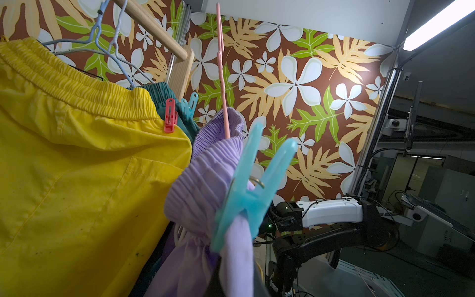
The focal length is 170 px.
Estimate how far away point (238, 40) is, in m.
0.844
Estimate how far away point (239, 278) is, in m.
0.060
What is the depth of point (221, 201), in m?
0.084
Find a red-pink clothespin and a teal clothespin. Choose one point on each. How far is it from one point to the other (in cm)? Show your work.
Red-pink clothespin: pixel (170, 115), depth ≈ 23.9 cm
Teal clothespin: pixel (193, 102), depth ≈ 27.8 cm
Difference in the image plane ≈ 3.6 cm
Depth difference = 27.8 - 23.9 = 3.9 cm
Distance = sqrt(difference in the image plane^2 + depth difference^2) = sqrt(3.6^2 + 3.9^2) = 5.3 cm
